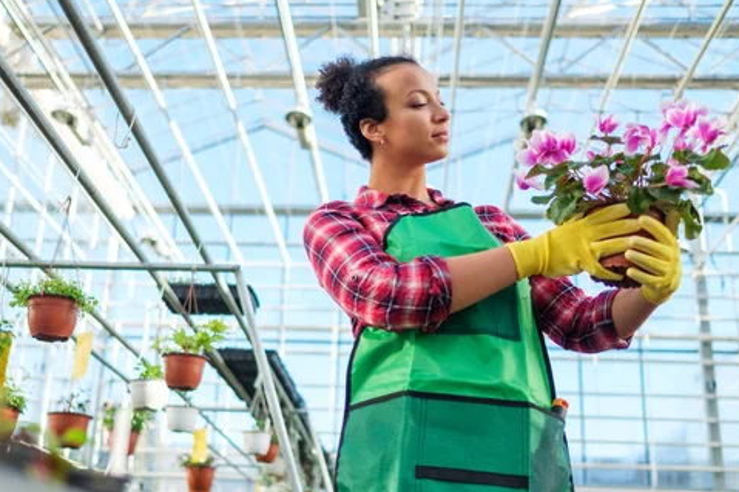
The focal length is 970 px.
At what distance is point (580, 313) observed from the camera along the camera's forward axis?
56.7 inches

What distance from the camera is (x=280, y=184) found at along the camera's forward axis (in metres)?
14.8

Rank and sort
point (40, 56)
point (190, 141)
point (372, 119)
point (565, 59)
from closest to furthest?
1. point (372, 119)
2. point (40, 56)
3. point (565, 59)
4. point (190, 141)

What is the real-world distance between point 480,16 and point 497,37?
0.35 meters

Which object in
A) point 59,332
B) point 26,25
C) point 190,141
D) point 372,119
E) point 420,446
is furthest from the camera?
point 190,141

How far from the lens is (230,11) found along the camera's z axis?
32.9ft

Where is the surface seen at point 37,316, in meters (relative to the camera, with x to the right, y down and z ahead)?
(-1.75, 0.37, 5.05)

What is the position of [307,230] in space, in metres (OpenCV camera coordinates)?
(-0.09, -0.02, 1.45)

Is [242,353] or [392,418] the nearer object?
[392,418]

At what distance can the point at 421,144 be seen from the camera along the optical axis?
5.23 feet

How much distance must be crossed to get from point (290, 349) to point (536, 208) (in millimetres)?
4503

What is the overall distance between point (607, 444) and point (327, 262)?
14.4m

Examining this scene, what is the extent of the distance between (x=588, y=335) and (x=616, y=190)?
0.71 ft

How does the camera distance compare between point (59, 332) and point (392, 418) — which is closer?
point (392, 418)

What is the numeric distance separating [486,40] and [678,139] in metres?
10.1

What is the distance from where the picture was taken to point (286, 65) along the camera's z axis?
11.3m

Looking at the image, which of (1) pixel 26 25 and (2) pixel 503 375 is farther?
(1) pixel 26 25

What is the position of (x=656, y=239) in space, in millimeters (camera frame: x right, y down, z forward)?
(396, -8, 1351)

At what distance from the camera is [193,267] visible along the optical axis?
4465 mm

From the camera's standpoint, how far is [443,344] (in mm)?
1251

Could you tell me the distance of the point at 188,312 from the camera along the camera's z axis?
22.2 ft

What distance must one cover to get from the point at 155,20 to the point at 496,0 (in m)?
3.50

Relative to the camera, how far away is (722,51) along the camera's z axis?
36.0ft
